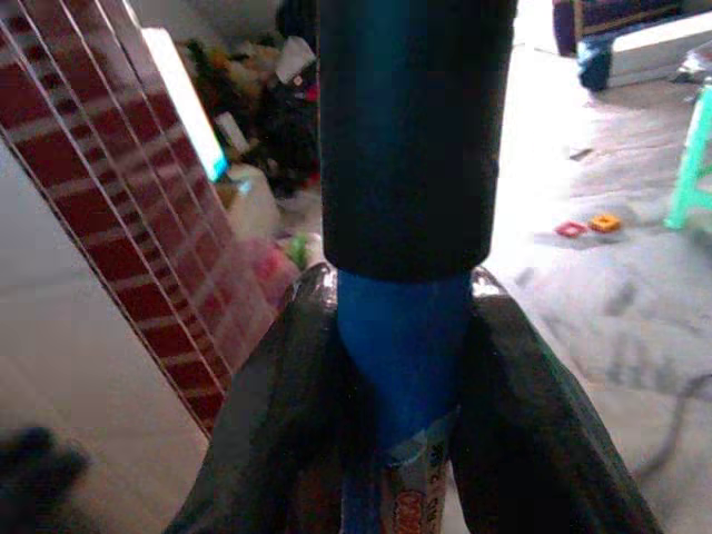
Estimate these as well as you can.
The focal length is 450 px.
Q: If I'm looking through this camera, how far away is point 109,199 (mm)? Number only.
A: 360
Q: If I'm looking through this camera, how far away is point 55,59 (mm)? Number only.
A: 338
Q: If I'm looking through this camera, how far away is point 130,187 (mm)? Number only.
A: 393
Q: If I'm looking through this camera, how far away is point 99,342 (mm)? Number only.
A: 432
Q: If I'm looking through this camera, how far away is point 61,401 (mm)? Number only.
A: 495
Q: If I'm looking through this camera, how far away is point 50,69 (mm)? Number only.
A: 332
